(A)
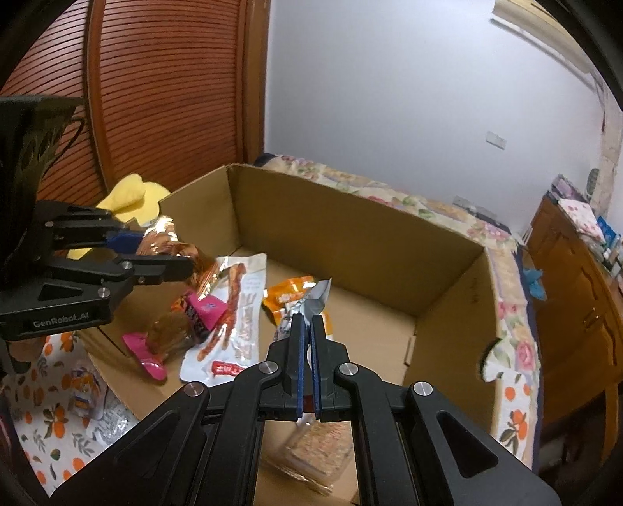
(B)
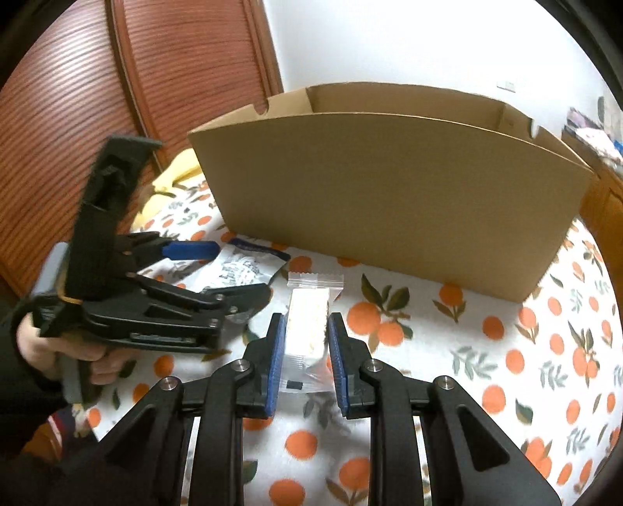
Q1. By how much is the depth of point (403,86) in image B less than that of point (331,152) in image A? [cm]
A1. 168.1 cm

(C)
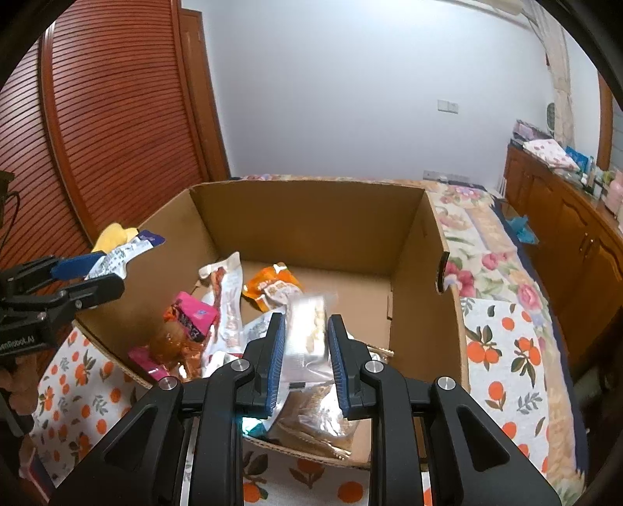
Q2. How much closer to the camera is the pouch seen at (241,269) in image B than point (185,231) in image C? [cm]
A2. 10.6 cm

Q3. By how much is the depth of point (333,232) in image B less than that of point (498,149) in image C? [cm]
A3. 115.6 cm

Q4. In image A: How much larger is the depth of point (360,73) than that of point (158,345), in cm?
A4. 119.3 cm

